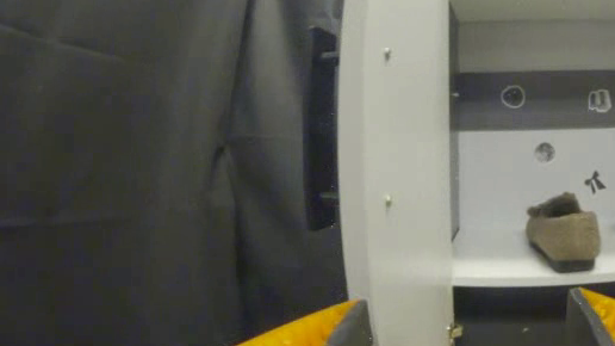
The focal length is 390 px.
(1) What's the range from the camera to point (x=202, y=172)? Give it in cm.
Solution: 102.7 cm.
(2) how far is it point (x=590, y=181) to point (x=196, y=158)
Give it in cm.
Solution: 92.1 cm.
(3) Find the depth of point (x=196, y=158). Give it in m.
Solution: 1.010 m.
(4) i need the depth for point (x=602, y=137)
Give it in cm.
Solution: 49.7 cm.
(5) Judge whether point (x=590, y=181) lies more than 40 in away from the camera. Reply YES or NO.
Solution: NO.
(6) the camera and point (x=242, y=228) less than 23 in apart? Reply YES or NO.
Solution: NO.
